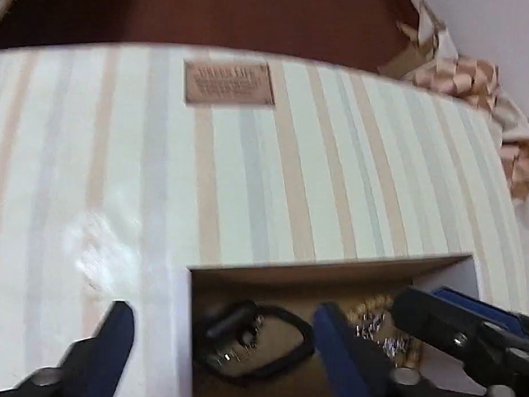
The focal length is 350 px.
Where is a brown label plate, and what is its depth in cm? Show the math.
Location: (230, 84)
Endpoints: (184, 83), (272, 84)
Apparent size = sqrt((272 - 184)**2 + (84 - 83)**2) = 88 px
Real size ~ 7.5 cm
Depth = focal length * real size / apparent size = 350 * 7.5 / 88 = 29.8 cm
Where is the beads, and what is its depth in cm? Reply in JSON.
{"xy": [378, 304], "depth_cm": 22.5}
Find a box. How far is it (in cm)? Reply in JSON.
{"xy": [188, 342], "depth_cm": 14.8}
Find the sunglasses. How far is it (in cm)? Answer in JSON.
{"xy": [231, 323], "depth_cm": 18.6}
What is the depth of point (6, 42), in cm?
83.5
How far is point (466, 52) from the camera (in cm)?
78.7
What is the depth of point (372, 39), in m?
0.994
